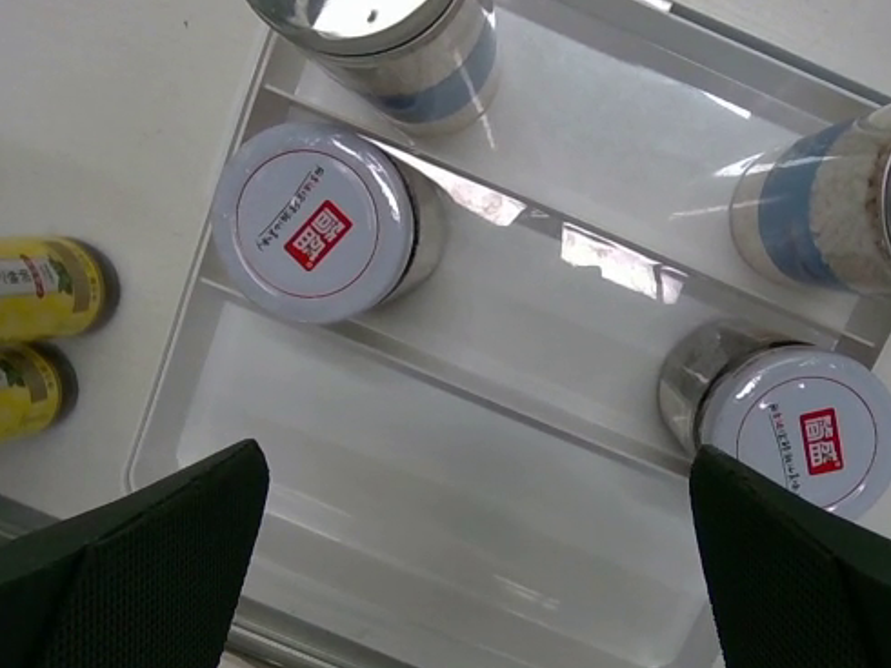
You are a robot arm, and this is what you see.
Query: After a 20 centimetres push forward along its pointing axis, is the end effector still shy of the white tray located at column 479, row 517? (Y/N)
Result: N
